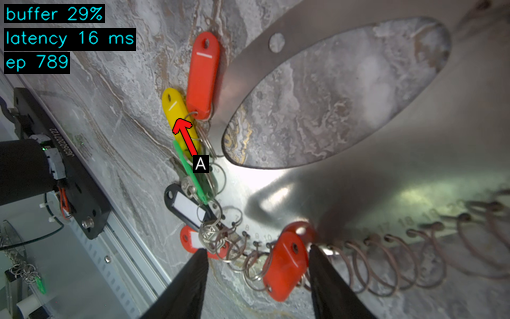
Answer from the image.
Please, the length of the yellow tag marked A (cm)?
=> 4.9 cm.
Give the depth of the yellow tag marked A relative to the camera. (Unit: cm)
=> 12.5 cm.
